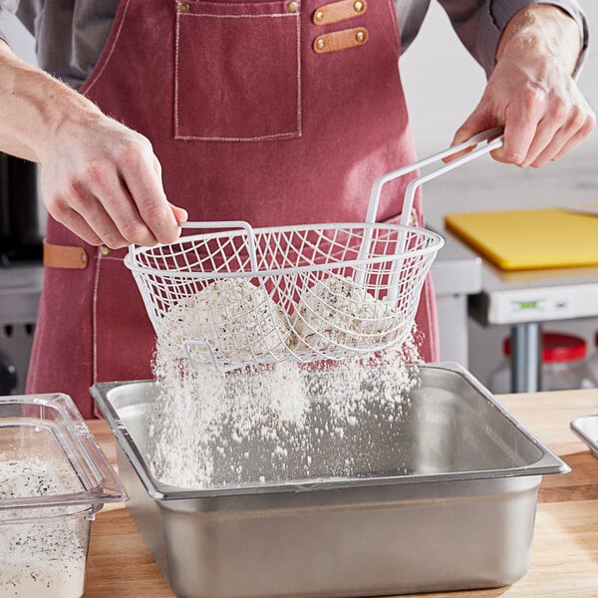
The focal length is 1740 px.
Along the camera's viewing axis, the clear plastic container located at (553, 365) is 2.18 m out.
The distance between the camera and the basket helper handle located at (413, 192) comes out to 1.22 m.
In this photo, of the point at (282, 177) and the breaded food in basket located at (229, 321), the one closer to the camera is the breaded food in basket located at (229, 321).
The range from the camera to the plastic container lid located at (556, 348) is 2.08 m.
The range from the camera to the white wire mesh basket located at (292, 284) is 1.13 m.
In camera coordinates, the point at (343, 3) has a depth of 1.46 m.
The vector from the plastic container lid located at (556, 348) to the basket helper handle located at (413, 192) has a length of 0.90 m.
